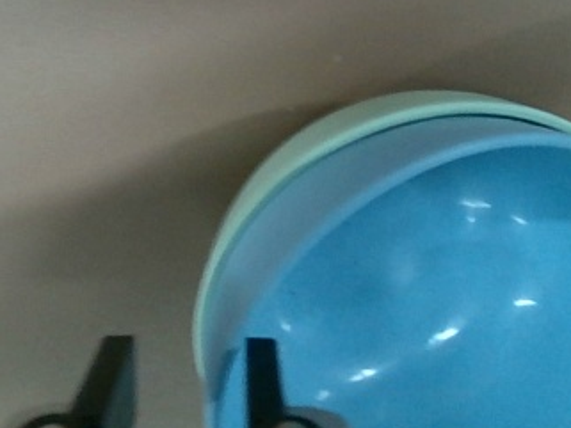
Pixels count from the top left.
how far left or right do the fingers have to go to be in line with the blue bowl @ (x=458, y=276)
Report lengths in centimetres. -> Approximately 8.5cm to the right.
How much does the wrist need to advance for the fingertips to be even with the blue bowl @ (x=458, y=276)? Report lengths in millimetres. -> 63mm from the fingertips.
